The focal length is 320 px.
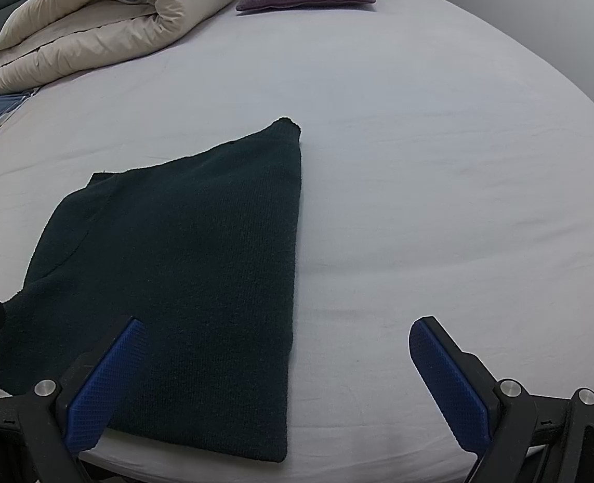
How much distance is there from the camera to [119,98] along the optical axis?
529 mm

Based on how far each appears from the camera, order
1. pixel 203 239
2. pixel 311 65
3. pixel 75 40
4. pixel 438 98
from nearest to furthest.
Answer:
pixel 203 239, pixel 438 98, pixel 311 65, pixel 75 40

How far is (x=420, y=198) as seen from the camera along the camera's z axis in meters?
0.30

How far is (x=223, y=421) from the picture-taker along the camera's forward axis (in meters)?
0.18

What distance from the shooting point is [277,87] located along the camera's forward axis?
466mm

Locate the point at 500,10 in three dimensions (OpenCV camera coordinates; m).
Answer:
(1.268, -1.366, 1.268)

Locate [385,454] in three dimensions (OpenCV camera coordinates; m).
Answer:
(0.060, 0.139, 0.172)

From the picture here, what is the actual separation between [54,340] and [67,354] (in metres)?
0.02

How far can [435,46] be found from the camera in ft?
1.81

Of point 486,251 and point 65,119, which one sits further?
point 65,119

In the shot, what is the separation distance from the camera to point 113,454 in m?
0.17

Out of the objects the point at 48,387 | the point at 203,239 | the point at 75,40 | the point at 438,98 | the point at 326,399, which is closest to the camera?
the point at 48,387

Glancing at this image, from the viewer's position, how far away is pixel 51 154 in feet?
1.43

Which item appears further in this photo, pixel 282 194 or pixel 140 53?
pixel 140 53

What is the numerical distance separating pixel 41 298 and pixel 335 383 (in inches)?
9.37

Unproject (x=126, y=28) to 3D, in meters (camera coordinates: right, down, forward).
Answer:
(-0.456, -0.574, 0.639)

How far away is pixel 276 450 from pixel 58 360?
16.6 cm

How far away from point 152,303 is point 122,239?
0.08 meters

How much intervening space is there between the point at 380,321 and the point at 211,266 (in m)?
0.13

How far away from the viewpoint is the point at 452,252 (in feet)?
0.86

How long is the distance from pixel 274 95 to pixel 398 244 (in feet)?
1.01

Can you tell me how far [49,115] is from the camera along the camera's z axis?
1.860 ft

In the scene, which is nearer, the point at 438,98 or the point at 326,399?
the point at 326,399
